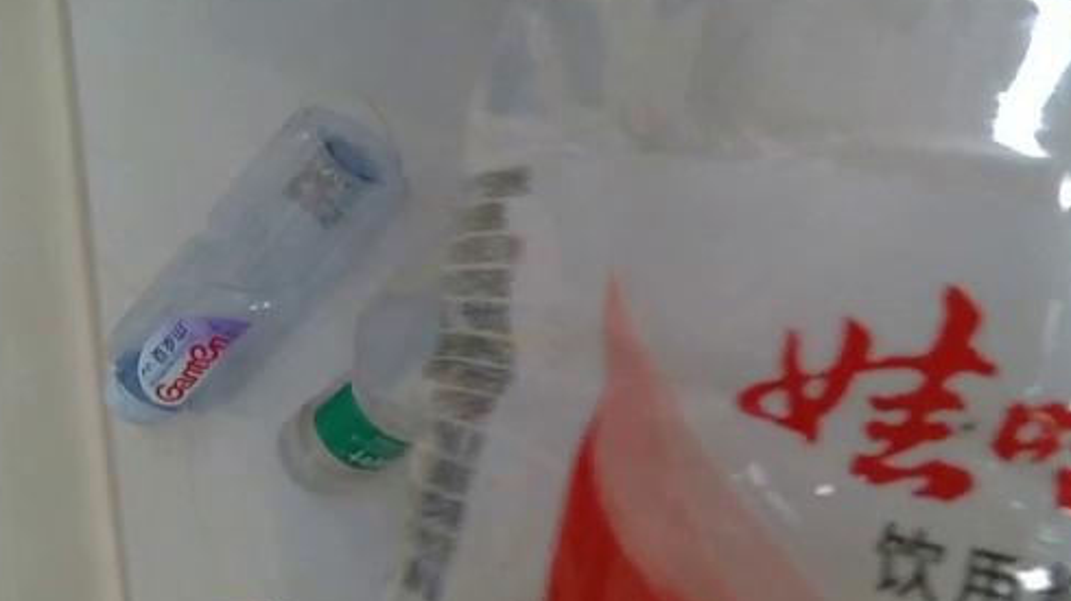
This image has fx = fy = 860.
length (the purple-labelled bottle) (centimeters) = 18.0
